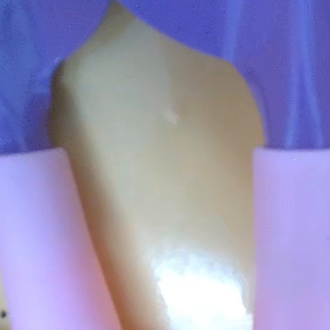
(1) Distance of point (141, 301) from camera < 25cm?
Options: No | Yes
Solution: Yes
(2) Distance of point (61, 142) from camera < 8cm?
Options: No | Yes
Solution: No
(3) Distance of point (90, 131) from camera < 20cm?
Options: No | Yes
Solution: Yes
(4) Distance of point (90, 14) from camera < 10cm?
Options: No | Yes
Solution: Yes
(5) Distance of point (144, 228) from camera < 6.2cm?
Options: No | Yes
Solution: No
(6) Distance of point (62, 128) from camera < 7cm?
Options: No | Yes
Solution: No
